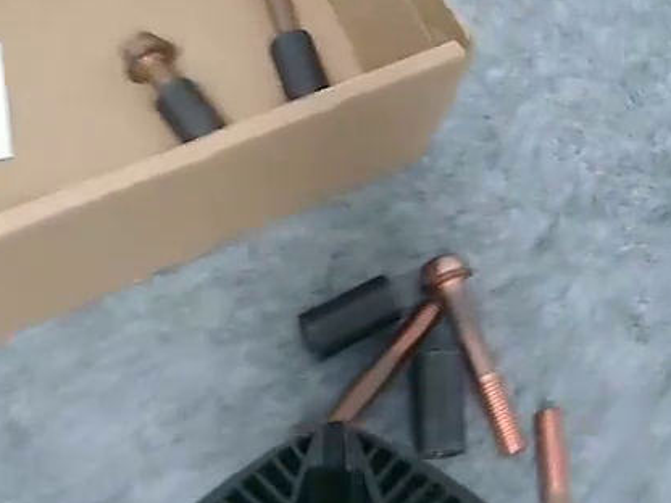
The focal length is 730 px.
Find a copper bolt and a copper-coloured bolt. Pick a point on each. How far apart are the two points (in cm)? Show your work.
Copper bolt: pixel (444, 276), depth ≈ 26.2 cm
Copper-coloured bolt: pixel (550, 447), depth ≈ 25.8 cm
Difference across the image ≈ 7.1 cm
Depth difference = 26.2 - 25.8 = 0.4 cm
Distance = √(difference across the image² + depth difference²) = √(7.1² + 0.4²) = 7.1 cm
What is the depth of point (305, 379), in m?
0.258
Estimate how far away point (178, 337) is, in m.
0.256
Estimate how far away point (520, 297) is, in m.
0.282
